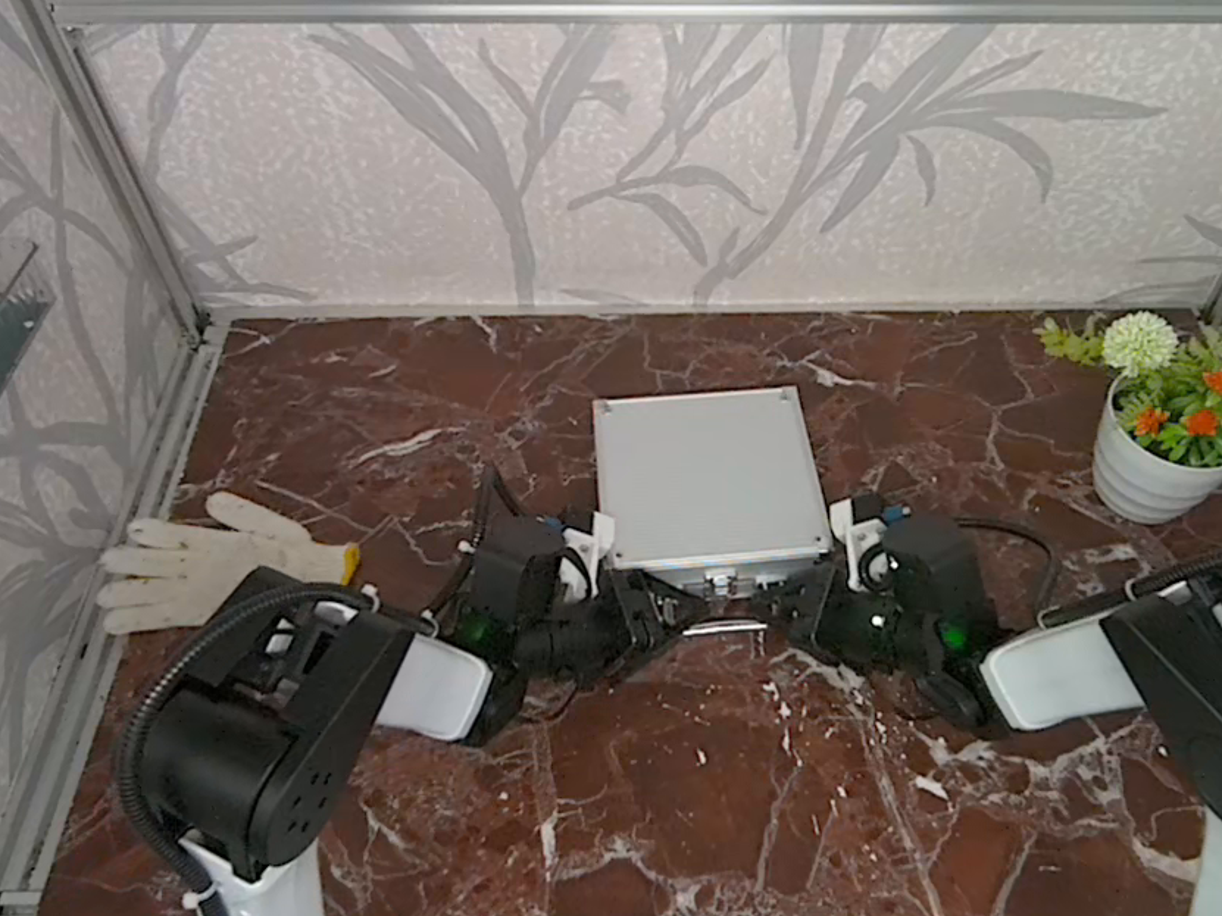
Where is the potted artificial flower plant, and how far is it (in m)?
(1183, 415), 0.942 m
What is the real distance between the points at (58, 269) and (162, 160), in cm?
15.8
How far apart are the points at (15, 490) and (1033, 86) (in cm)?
101.8
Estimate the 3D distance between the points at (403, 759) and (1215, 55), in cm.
98.7
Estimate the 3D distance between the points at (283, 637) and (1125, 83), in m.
0.926
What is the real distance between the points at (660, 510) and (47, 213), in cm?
63.5
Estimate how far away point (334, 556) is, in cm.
101.9
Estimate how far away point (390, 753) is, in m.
0.908
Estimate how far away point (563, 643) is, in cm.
83.6
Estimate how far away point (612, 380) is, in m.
1.179
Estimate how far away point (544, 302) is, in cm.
126.6
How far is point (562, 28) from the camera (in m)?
1.012
